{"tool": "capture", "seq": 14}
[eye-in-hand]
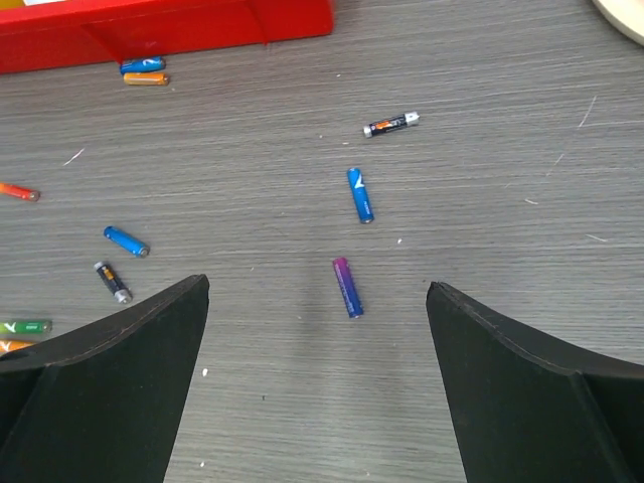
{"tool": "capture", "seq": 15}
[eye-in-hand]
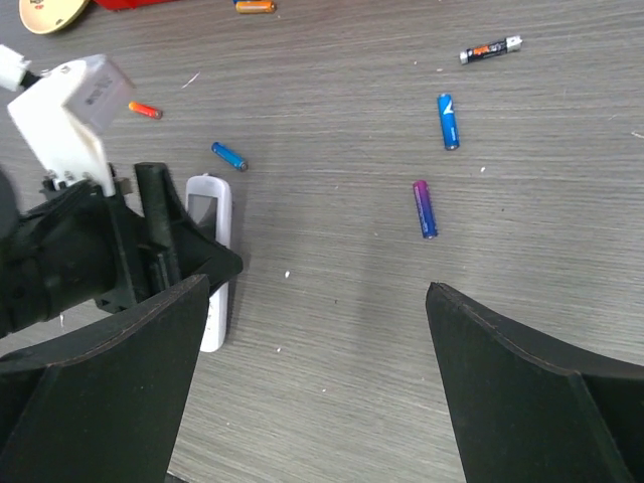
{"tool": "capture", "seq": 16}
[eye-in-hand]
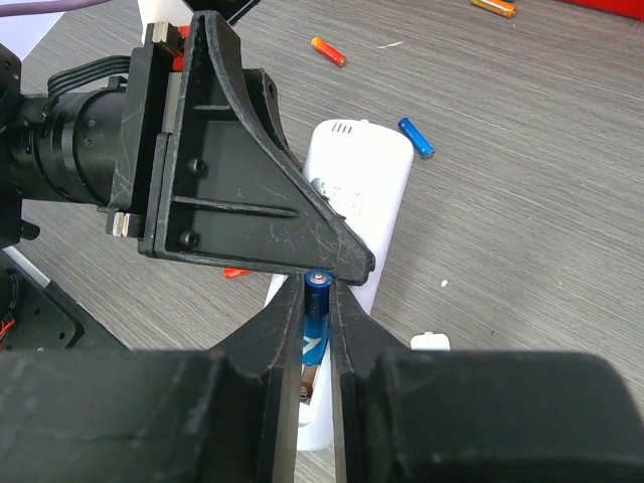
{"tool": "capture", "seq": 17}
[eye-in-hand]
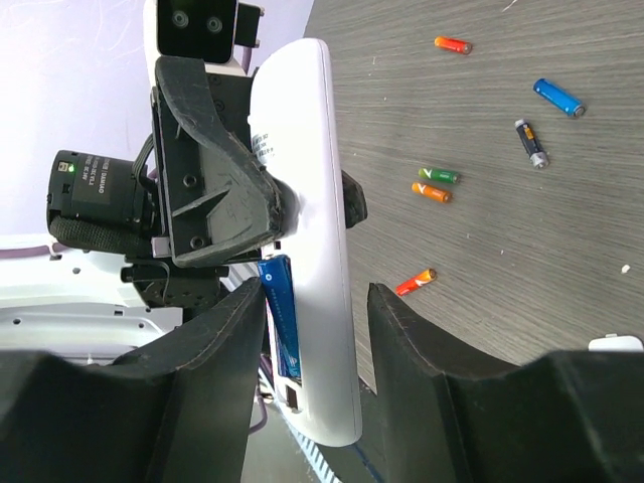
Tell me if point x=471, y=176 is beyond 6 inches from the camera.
Yes.
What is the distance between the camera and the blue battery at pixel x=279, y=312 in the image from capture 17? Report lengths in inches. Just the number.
5.4
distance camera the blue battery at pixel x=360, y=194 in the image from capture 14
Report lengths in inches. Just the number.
11.4
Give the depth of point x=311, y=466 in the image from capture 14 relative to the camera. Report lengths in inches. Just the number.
10.2
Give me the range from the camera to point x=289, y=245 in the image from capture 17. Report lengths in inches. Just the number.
5.3
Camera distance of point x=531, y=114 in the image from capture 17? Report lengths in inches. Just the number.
11.6
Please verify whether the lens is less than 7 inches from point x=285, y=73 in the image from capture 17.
Yes.
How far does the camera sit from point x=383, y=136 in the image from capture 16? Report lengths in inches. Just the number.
6.4
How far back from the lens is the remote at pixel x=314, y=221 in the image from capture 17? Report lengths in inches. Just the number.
5.1
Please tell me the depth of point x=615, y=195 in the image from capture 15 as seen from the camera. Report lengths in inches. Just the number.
9.8
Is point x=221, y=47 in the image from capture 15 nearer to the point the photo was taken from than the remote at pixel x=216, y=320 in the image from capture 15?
No.
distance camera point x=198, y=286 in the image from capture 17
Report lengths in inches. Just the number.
12.3
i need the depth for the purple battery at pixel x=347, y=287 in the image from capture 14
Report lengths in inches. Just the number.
10.8
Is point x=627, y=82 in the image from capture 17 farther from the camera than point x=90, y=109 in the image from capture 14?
No.
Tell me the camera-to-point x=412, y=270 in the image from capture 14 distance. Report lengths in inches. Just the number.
10.9
